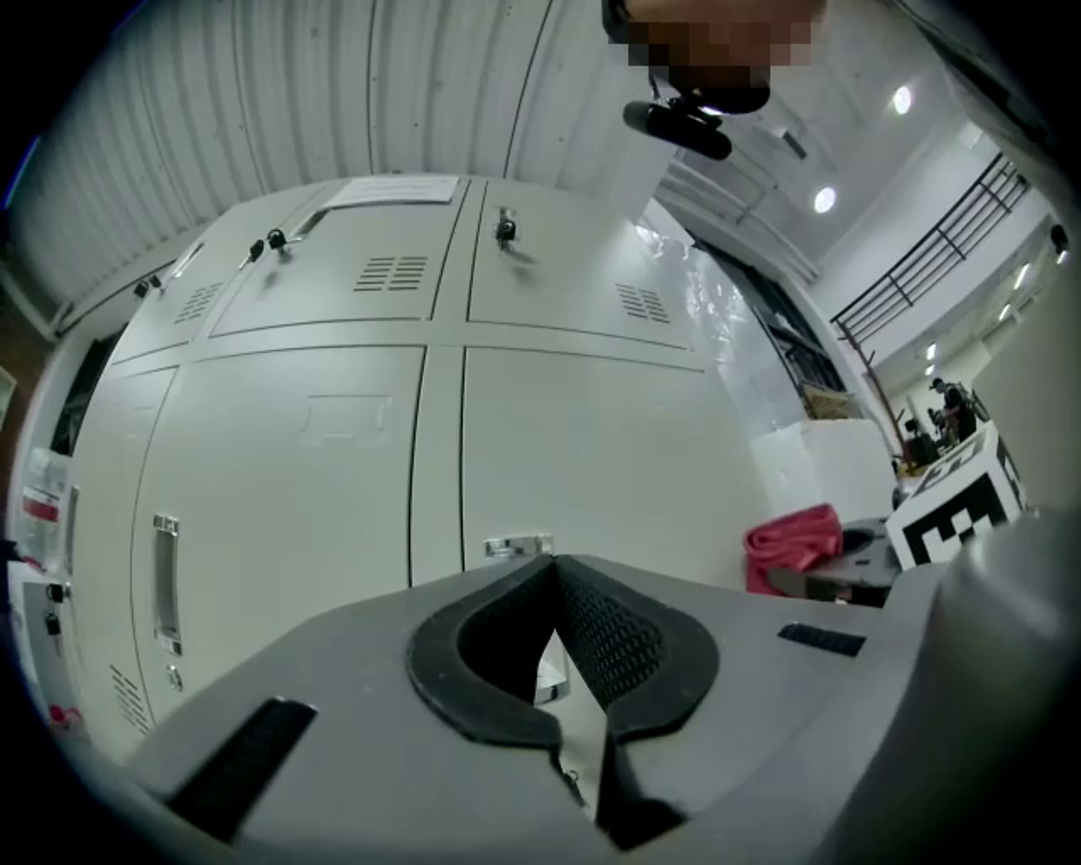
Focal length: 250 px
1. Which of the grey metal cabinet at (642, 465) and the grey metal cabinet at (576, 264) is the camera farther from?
the grey metal cabinet at (576, 264)
